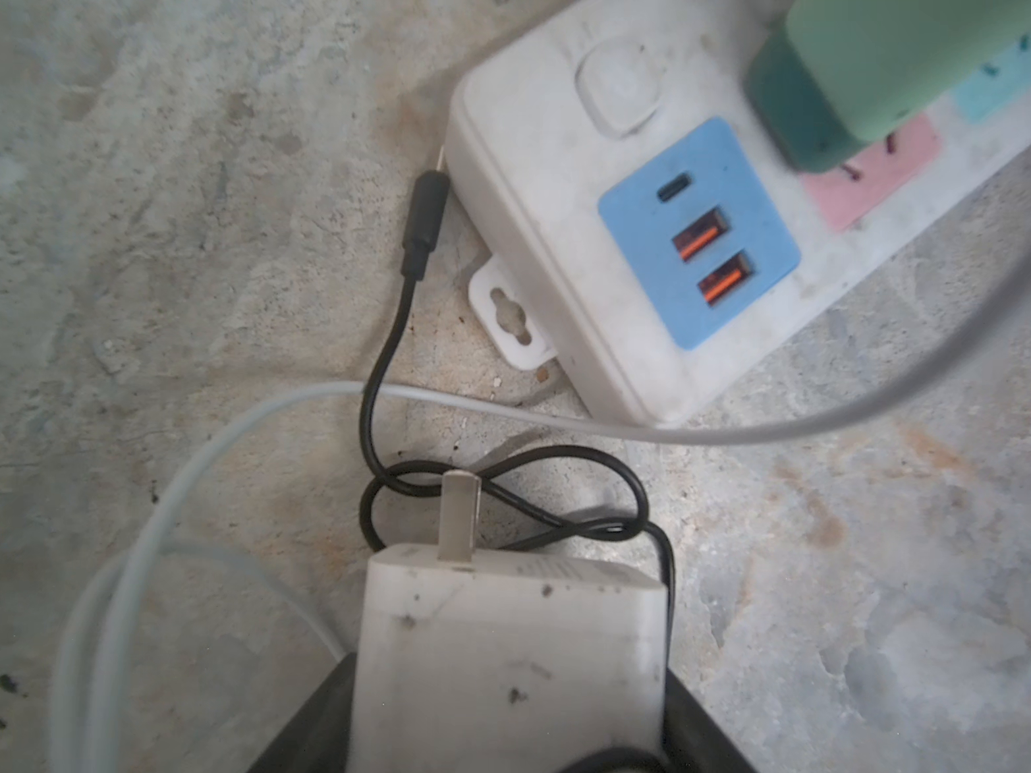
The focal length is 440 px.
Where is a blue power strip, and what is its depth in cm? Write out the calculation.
Position in the image: (696, 182)
Opposite edges: (656, 156), (746, 307)
Apparent size = √((746 − 656)² + (307 − 156)²) = 176 px
Real size ≈ 3.4 cm
Distance from the camera = focal length × real size / apparent size = 440 × 3.4 / 176 = 8.5 cm
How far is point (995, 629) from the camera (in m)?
0.14
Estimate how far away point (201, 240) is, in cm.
10.6
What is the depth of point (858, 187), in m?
0.10
